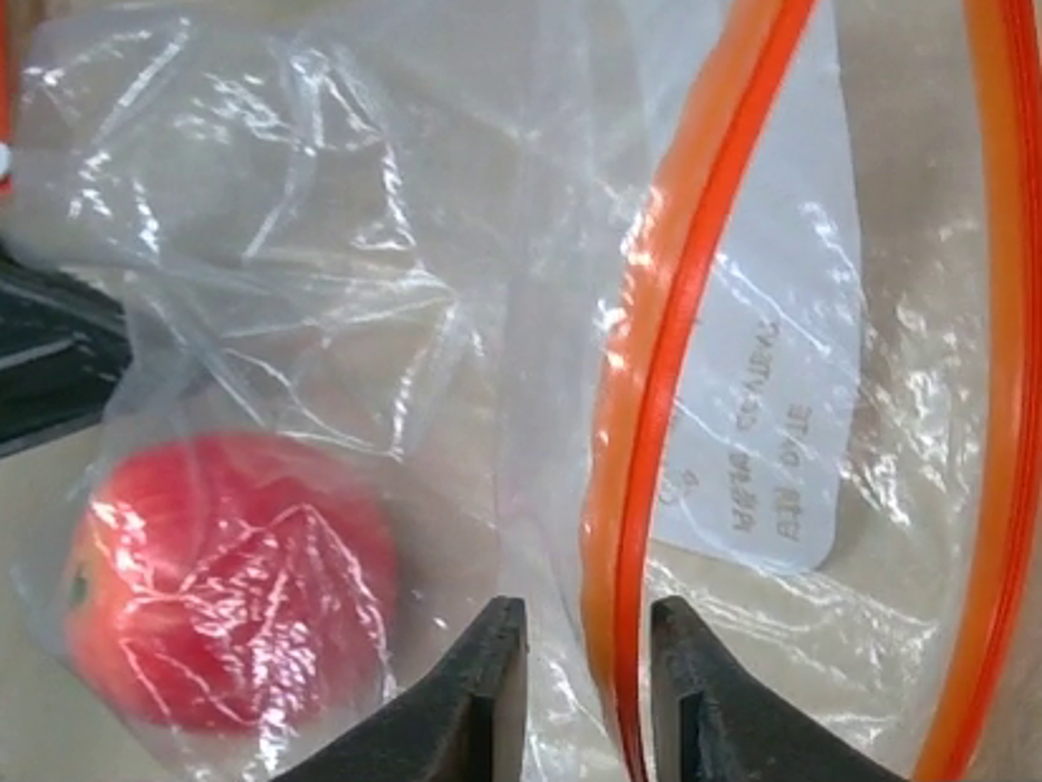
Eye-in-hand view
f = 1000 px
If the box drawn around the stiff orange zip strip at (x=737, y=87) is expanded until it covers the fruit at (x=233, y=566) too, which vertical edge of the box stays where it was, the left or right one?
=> Right
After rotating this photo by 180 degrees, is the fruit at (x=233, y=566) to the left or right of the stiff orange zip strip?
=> Right
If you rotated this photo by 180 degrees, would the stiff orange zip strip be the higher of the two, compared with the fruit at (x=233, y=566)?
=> No
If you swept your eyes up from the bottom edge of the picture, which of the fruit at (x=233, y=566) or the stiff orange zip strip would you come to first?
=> The fruit
